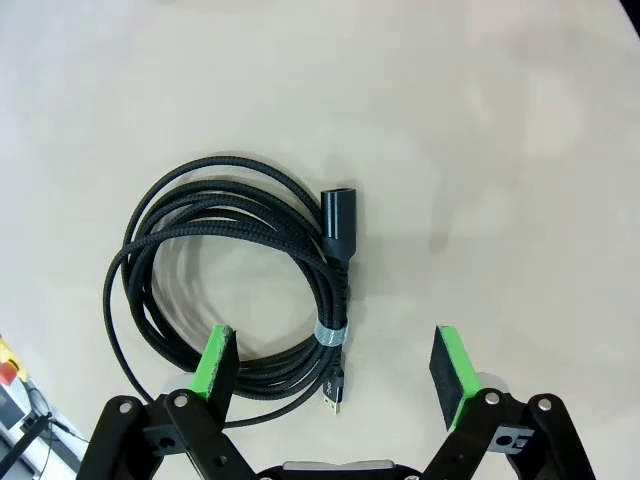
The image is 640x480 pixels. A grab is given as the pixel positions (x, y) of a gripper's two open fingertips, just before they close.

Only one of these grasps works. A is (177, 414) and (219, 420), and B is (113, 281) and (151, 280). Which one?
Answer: B

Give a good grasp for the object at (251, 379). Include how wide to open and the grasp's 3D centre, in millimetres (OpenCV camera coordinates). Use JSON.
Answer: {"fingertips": [[209, 136], [230, 264]], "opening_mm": 67, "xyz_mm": [-50, -22, 175]}

